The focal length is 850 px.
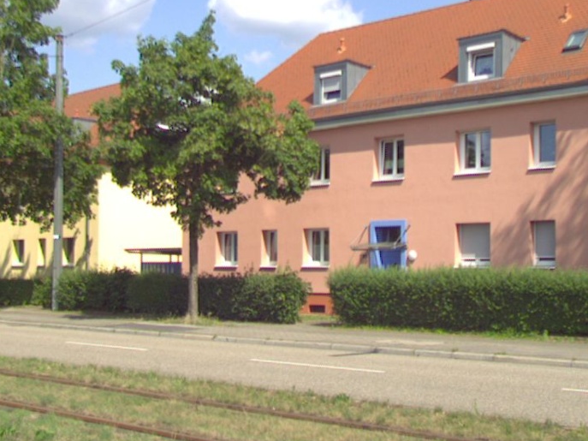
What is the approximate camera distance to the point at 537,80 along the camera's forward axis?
25.5 m

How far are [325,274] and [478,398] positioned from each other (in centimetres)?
1880

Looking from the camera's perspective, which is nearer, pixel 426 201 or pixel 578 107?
pixel 578 107

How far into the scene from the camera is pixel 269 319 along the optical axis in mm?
26125

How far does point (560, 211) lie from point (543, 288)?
4752 millimetres

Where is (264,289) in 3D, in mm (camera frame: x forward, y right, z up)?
(26180, -933, -2050)

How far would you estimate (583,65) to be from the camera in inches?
985

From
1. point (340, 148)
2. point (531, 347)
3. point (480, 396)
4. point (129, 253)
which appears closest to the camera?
point (480, 396)

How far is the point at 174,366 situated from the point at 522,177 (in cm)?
1376

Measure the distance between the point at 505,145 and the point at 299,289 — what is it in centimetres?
746

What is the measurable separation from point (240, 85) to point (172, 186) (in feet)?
13.7

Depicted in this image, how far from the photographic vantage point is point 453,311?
21950 millimetres

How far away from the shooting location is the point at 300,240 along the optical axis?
30.7 m

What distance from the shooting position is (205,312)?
27.9m

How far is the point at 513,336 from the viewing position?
21.1m

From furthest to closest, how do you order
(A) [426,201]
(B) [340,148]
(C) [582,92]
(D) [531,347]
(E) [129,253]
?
(E) [129,253], (B) [340,148], (A) [426,201], (C) [582,92], (D) [531,347]

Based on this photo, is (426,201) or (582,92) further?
(426,201)

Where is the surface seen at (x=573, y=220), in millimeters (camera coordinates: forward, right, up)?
(24242, 7854, 1)

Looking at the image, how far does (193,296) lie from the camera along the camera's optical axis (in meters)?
26.3

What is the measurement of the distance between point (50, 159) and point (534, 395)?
2722cm

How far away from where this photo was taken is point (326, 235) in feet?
99.5

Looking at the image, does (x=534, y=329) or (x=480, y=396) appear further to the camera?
(x=534, y=329)

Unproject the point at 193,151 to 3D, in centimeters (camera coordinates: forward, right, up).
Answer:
(2413, -283, 188)
